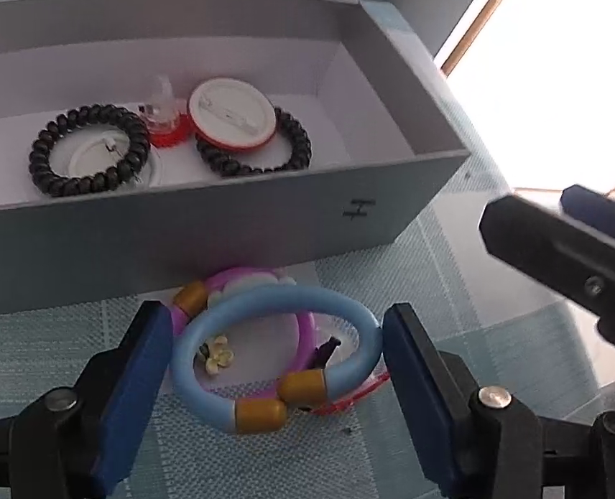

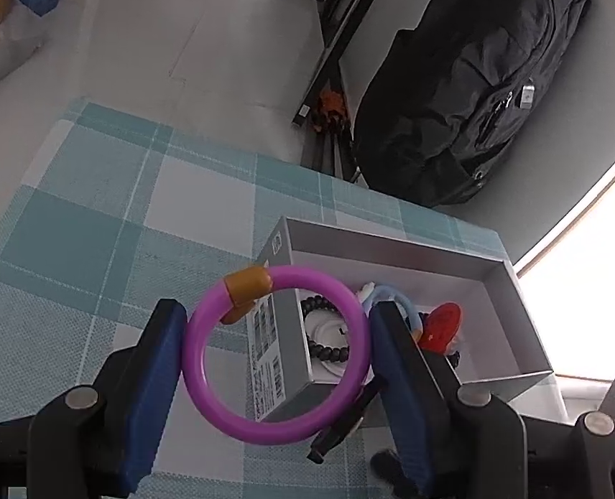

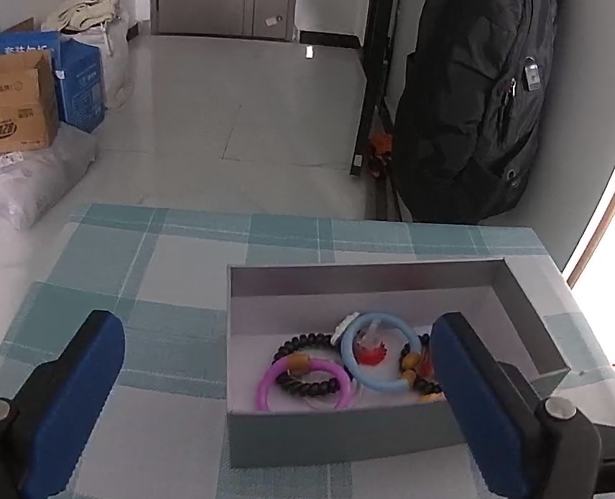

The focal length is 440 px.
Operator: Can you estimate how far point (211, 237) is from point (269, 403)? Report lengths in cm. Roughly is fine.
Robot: 16
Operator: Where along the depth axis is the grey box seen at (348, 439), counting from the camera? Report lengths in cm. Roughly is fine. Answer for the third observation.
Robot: 21
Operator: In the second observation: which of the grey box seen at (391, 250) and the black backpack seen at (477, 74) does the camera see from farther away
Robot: black backpack
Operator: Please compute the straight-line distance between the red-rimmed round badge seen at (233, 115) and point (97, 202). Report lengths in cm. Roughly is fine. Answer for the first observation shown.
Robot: 11
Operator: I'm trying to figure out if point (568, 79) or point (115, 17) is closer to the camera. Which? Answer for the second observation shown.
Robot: point (568, 79)
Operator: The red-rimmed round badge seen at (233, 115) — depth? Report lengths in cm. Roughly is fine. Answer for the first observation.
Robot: 19
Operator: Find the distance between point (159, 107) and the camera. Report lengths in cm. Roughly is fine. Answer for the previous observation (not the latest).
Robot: 105
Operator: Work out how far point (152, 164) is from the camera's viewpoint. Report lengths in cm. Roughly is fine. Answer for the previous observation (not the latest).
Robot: 30
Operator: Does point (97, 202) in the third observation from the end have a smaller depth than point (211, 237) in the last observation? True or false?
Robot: True
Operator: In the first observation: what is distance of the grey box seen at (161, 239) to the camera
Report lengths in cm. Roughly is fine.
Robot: 12
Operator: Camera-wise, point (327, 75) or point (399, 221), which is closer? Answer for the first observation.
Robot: point (399, 221)
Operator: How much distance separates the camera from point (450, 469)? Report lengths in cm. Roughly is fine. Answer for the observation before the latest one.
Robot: 7
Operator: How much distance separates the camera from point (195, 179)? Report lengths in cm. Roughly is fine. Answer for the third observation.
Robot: 120
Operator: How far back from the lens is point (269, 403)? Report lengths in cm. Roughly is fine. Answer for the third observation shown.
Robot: 25
